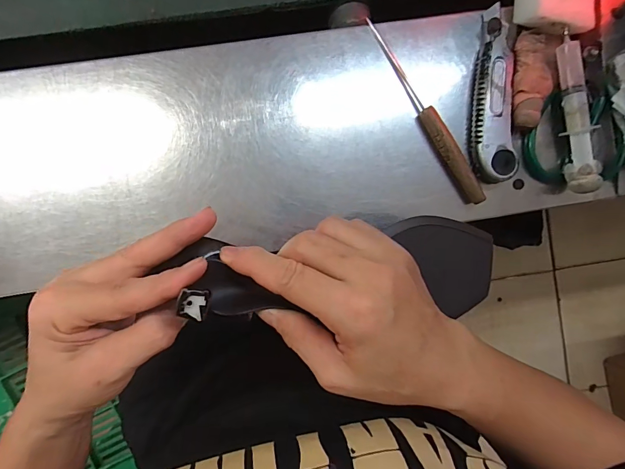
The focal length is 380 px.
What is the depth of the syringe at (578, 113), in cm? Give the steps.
Opposite edges: (567, 29), (581, 193)
True span: about 15.4 cm
Span in pixels = sqrt((581 - 567)^2 + (193 - 29)^2) = 165 px
Depth = focal length * true span / span in pixels = 380 * 15.4 / 165 = 35.5 cm
